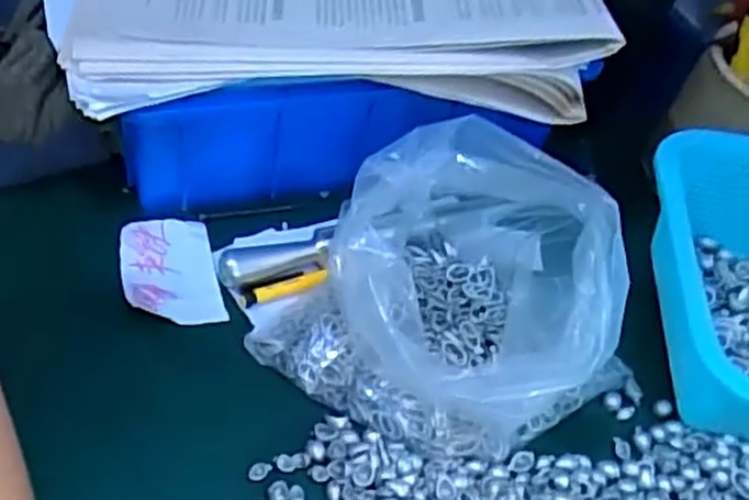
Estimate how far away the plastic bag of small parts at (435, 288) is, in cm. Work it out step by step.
Edge pixels: (566, 164), (382, 432)
Actual size parallel to the image plane: about 16.7 cm
Size in pixels = sqrt((566 - 382)^2 + (432 - 164)^2) = 325 px
Focal length: about 790 px
Depth = focal length * actual size / size in pixels = 790 * 16.7 / 325 = 40.6 cm
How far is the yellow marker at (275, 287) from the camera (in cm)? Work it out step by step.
Edge pixels: (236, 298), (326, 278)
Actual size parallel to the image plane: about 5.1 cm
Size in pixels = sqrt((326 - 236)^2 + (298 - 278)^2) = 92 px
Depth = focal length * actual size / size in pixels = 790 * 5.1 / 92 = 43.8 cm
